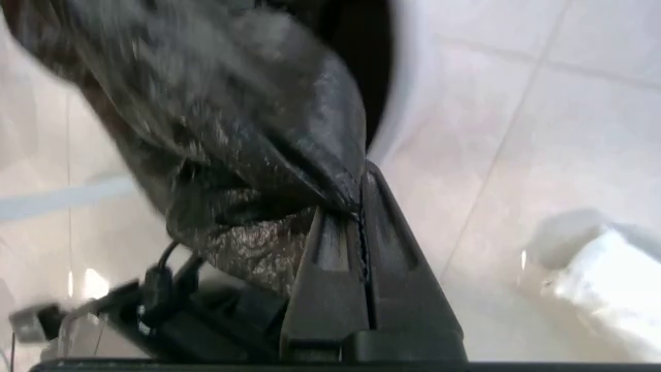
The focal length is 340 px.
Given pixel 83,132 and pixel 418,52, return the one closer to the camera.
pixel 418,52

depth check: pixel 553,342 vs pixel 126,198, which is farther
pixel 126,198

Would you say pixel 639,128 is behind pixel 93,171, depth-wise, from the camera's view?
No.

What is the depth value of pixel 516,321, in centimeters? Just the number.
46.5

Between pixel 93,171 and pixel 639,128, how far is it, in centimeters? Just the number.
108.9

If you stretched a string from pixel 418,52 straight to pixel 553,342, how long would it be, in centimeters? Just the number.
43.3

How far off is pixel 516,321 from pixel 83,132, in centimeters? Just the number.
102.6

